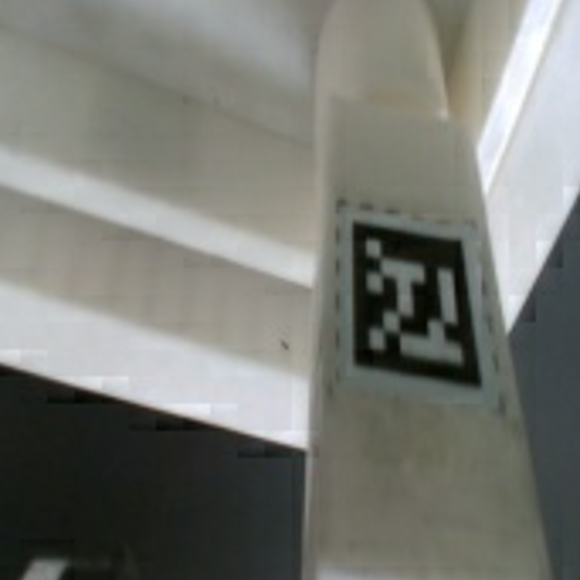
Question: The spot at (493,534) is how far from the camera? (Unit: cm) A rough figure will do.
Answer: 7 cm

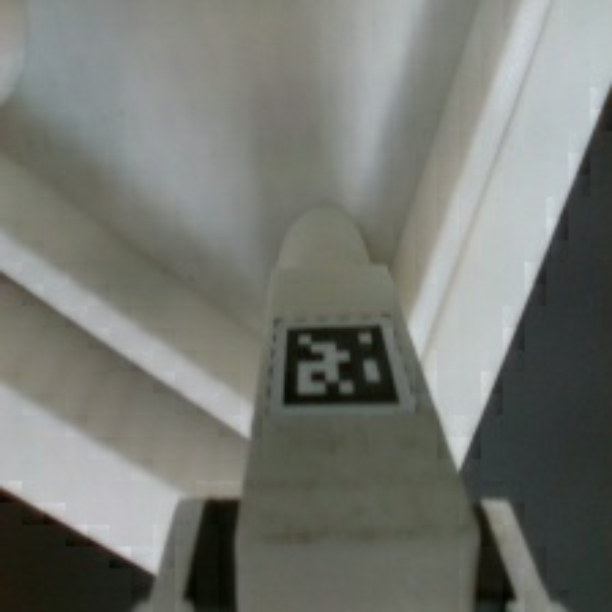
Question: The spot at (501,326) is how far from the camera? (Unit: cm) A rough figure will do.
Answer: 12 cm

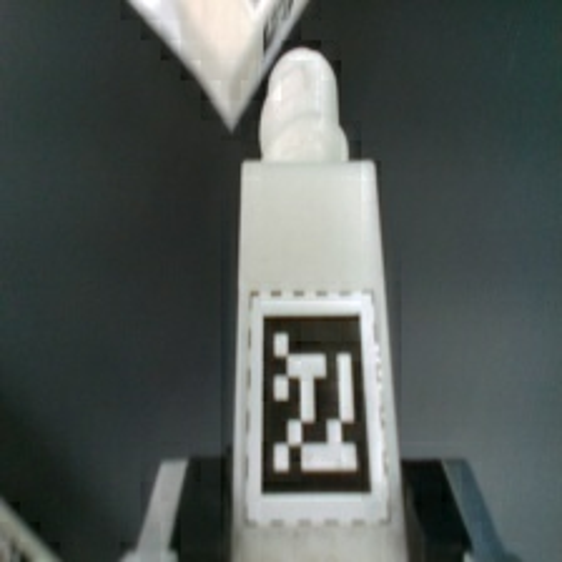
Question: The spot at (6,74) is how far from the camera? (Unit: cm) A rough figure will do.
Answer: 18 cm

